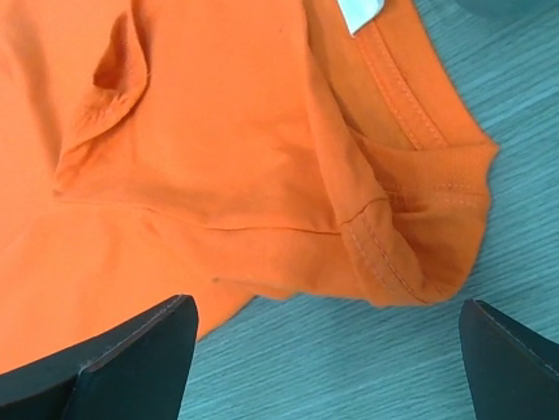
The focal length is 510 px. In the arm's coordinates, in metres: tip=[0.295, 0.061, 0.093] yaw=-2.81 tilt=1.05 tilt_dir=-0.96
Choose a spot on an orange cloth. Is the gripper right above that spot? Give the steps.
Orange cloth: at (157, 119)
Spot straight below the gripper: (407, 313)
Offset right in the image ~ -0.130 m
Offset up in the image ~ 0.100 m
Image right, in the arm's axes = (cos(yaw), sin(yaw)) = (cos(-2.81), sin(-2.81)) = (-0.946, -0.326)
Image up, in the arm's axes = (-sin(yaw), cos(yaw)) = (0.326, -0.946)
Move = offset right * image right + offset up * image up = -0.130 * (-0.946, -0.326) + 0.100 * (0.326, -0.946) = (0.156, -0.052) m
Target = tip + move = (0.295, 0.061) + (0.156, -0.052) = (0.451, 0.009) m
Length of the move = sqrt(0.156**2 + (-0.052)**2) = 0.164 m
Lined up (within 0.02 m)? 0.164 >= 0.02, so no
